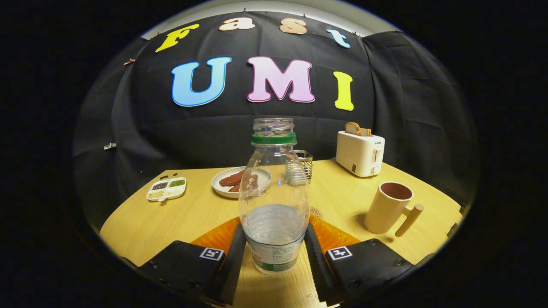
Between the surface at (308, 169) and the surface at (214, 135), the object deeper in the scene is the surface at (214, 135).
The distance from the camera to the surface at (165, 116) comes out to 49cm.
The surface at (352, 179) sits 44cm from the camera.
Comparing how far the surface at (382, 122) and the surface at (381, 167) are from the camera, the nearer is the surface at (381, 167).
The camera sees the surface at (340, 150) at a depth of 58cm.
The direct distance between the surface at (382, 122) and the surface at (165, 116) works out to 141cm.
